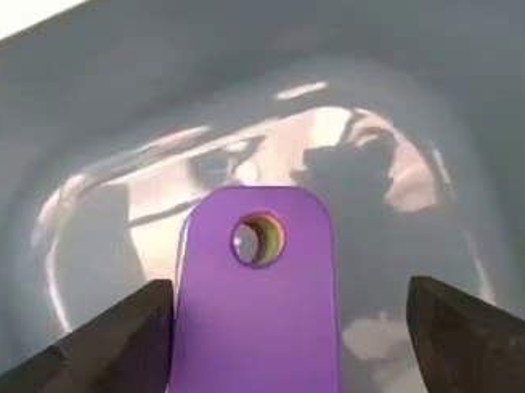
(1) How does the arm need to move the fingertips, in the gripper frame, to reach the purple handle at (256, 345)? Round it.
Solution: Looks like 1 cm to the left, 0 cm down and 1 cm back.
